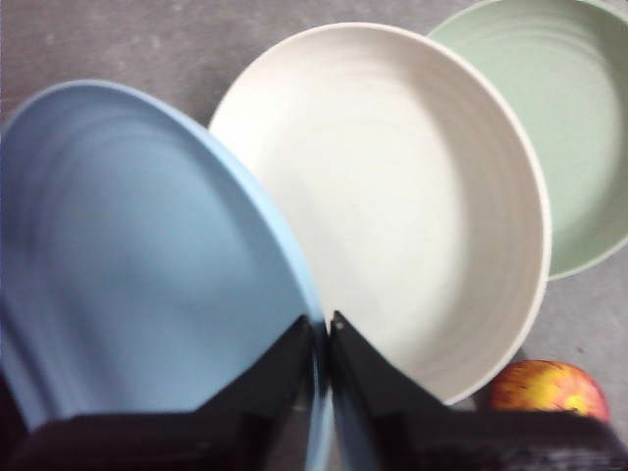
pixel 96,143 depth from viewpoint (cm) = 17
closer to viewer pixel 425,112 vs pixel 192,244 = pixel 192,244
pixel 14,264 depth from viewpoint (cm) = 21
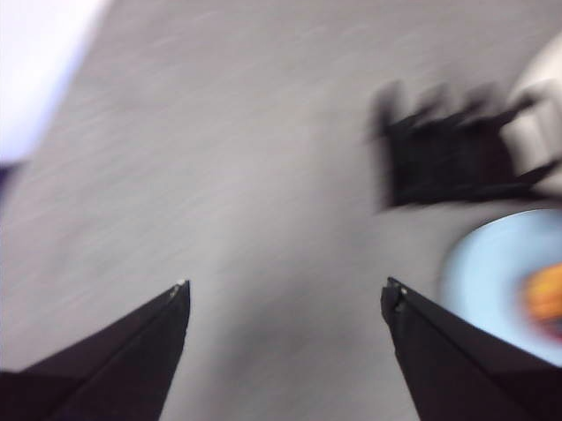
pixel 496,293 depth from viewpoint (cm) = 40
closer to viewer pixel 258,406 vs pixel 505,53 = pixel 258,406
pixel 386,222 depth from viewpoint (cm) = 45
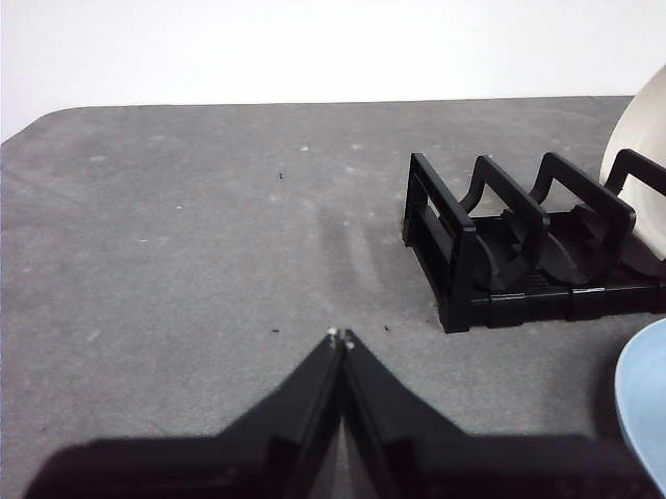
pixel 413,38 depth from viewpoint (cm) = 74
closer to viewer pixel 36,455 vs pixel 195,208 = pixel 36,455
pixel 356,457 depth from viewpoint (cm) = 10
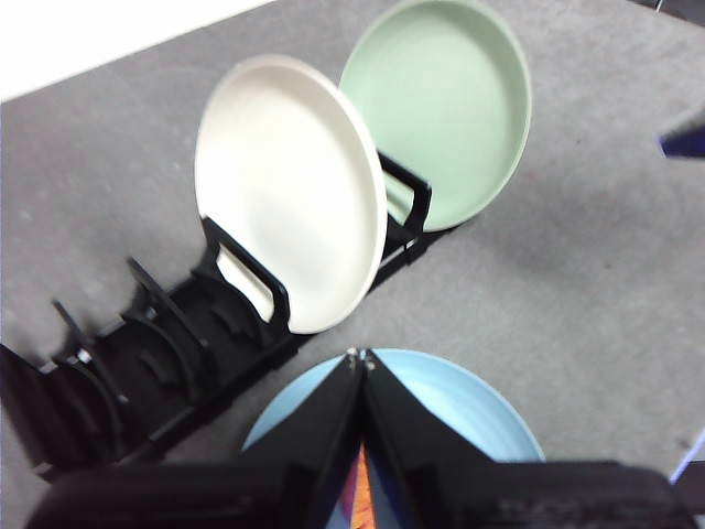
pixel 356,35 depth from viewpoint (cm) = 74
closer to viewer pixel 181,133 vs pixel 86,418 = pixel 86,418
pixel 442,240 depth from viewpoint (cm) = 48
